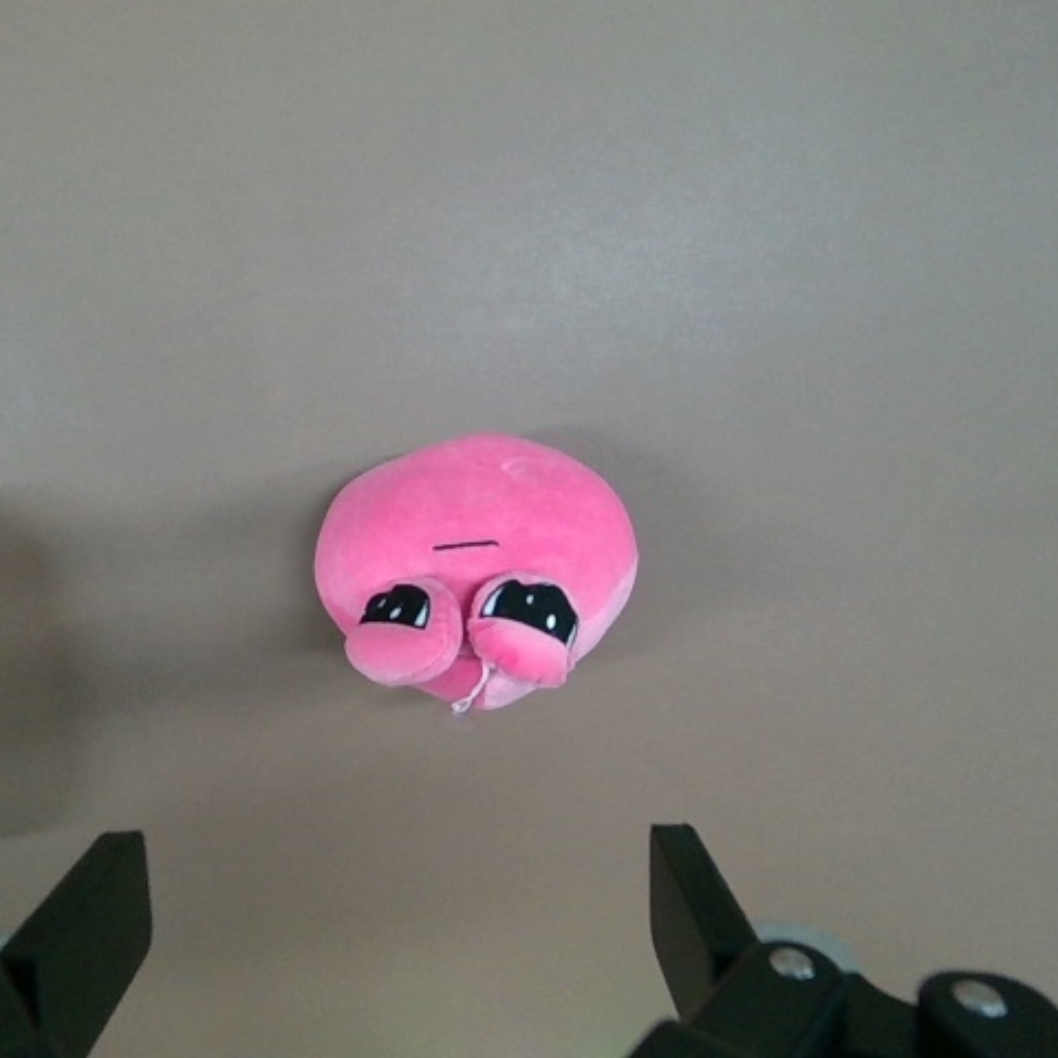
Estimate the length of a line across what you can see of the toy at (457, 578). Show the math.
Physical size ~ 17.9 cm
Endpoints: (336, 623), (626, 517)
Size in the image = sqrt((626 - 336)**2 + (623 - 517)**2) = 309 px
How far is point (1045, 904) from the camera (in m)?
0.622
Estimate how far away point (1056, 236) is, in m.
0.540
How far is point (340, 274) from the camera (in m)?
0.556
